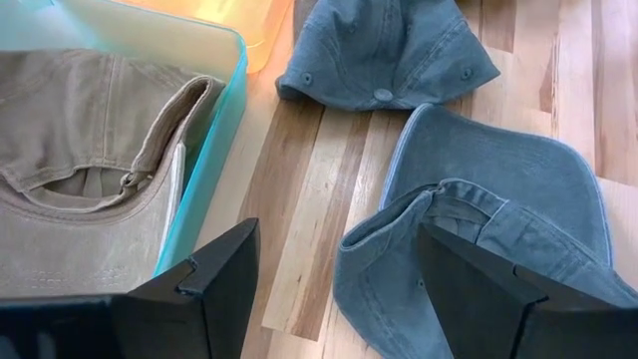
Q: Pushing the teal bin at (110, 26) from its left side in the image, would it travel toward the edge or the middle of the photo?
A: the middle
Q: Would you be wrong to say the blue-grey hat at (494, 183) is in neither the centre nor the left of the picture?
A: no
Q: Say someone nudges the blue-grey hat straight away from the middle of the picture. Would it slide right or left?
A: right
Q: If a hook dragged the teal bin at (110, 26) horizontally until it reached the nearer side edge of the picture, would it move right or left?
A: left
